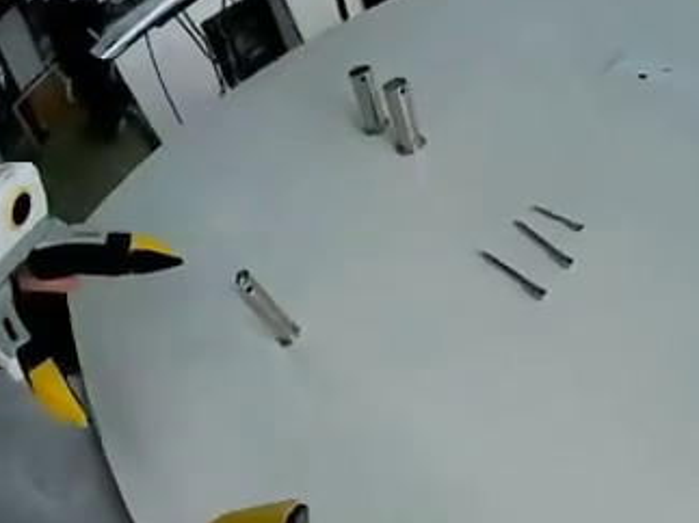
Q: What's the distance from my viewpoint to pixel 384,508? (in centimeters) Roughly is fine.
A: That's 22 cm.
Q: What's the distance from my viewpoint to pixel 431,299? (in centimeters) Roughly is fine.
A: That's 28 cm.
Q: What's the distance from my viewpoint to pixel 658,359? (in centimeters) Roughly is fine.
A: That's 20 cm.
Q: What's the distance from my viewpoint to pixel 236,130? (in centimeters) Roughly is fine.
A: That's 54 cm.
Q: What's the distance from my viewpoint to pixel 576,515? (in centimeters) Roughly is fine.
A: That's 17 cm.
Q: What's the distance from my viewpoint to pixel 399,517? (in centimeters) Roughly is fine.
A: That's 21 cm.
